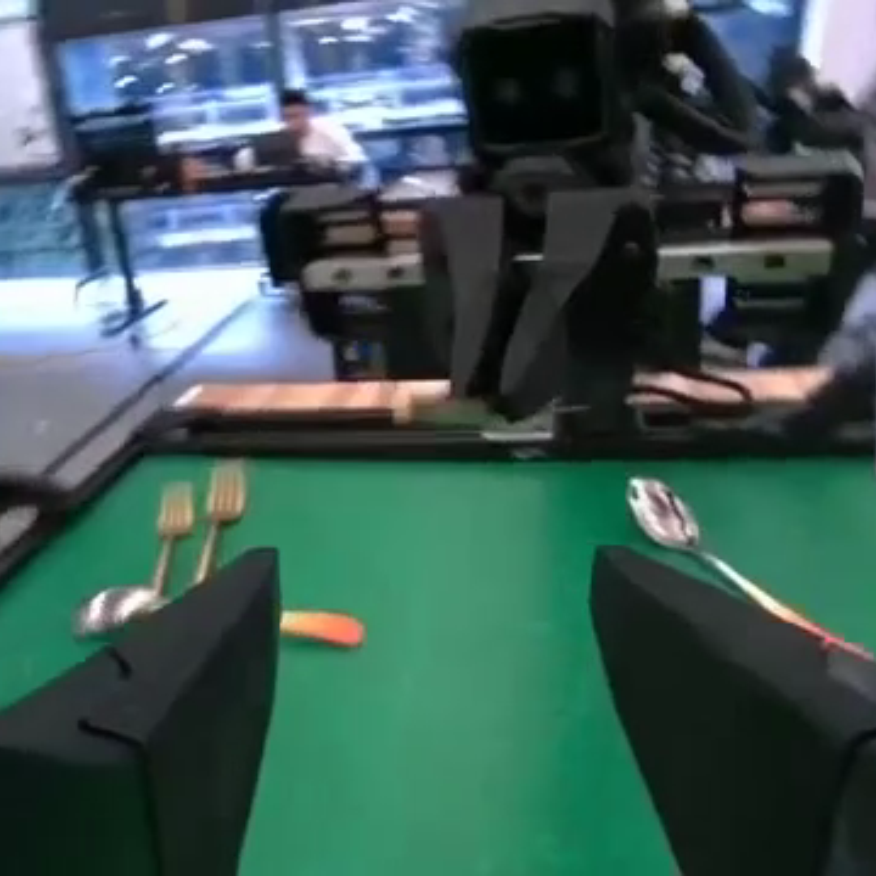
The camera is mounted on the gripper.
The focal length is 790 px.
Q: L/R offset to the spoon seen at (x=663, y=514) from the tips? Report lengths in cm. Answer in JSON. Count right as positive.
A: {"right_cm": 16.8}
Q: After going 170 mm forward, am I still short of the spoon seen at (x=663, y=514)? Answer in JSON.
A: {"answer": true}
